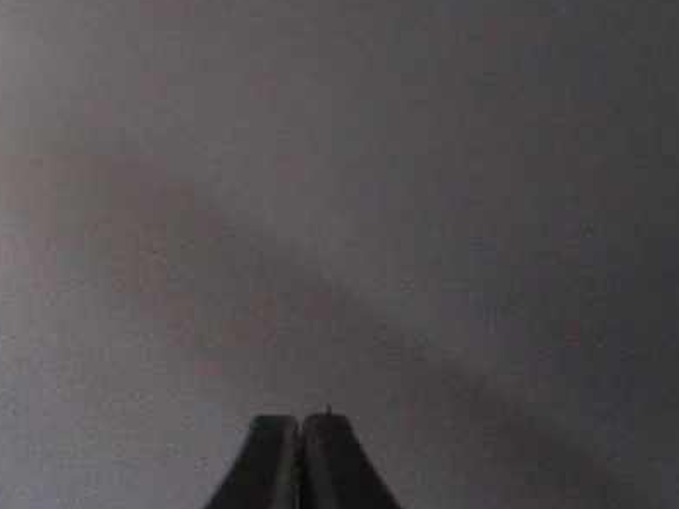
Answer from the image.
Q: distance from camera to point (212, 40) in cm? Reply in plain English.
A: It's about 31.7 cm away.
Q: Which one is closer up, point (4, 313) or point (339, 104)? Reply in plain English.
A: Point (339, 104) sits closer.
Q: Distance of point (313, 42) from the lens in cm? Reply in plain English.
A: Somewhere near 27.0 cm.
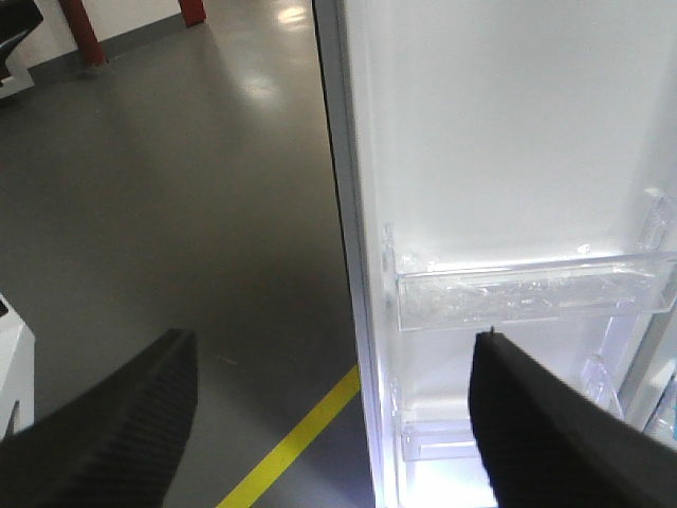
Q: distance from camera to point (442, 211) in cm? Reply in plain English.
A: It's about 52.7 cm away.
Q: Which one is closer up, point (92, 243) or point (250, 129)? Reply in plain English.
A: Point (92, 243) sits closer.
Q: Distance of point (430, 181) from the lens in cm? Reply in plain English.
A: Somewhere near 50.2 cm.
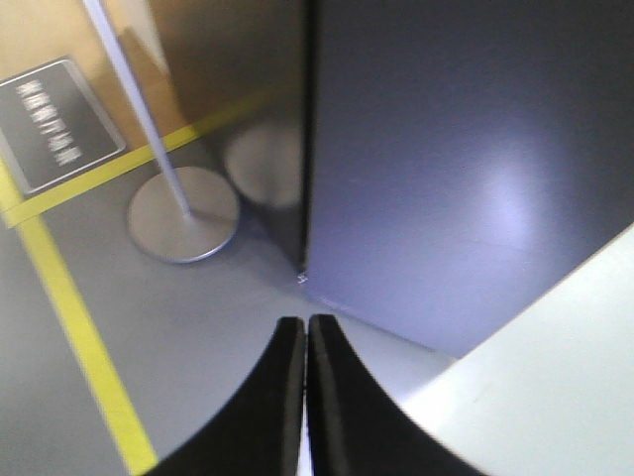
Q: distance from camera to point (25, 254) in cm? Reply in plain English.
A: It's about 120.1 cm away.
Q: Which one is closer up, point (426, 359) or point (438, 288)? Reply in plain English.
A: Point (438, 288) sits closer.
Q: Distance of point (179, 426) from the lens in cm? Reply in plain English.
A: Somewhere near 103.2 cm.
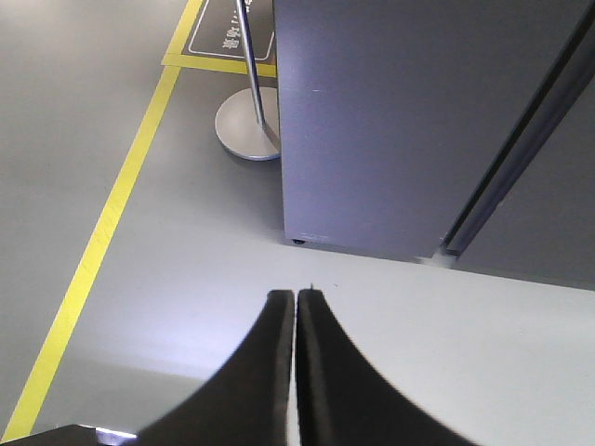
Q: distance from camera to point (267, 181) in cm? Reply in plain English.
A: It's about 127.8 cm away.
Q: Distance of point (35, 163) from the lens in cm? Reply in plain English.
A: Somewhere near 134.1 cm.
